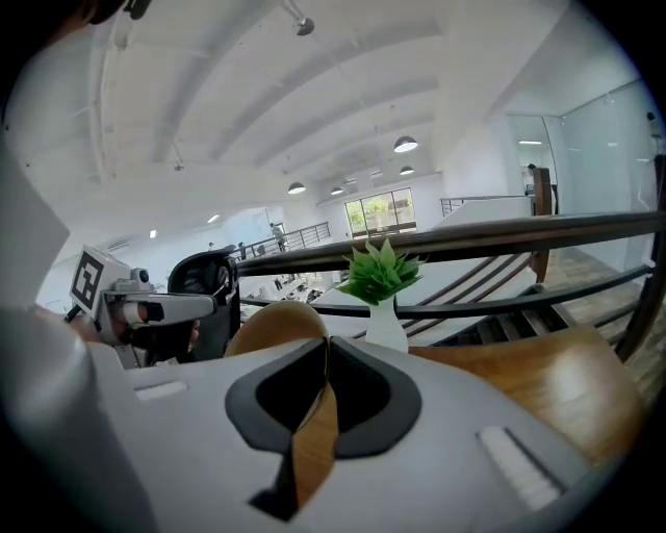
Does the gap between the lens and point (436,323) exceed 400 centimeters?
nope
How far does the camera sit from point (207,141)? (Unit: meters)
The camera is 2.599 meters from point (207,141).
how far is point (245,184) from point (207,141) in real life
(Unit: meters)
Looks like 1.952 meters.
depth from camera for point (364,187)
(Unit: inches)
About 235.6 inches from the camera.
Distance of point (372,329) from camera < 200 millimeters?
nope
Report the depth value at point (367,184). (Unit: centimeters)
I'd estimate 590.1 centimeters.
